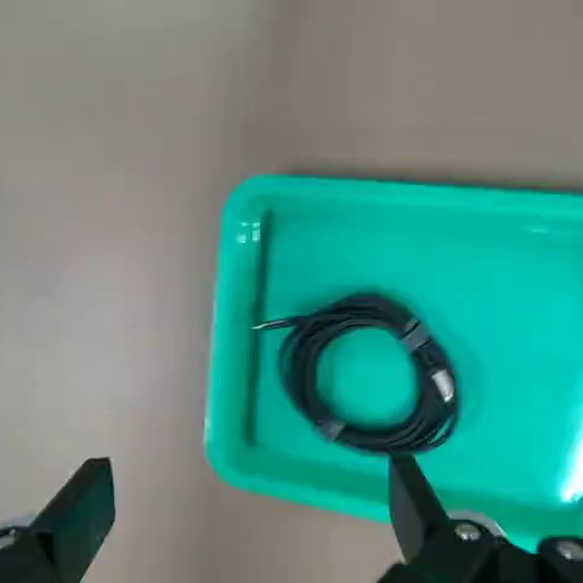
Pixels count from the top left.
How much distance separates the camera from the green tray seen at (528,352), in inches? Just the number.
14.1

The gripper must shift which way to line up with the green tray, left or right?
right

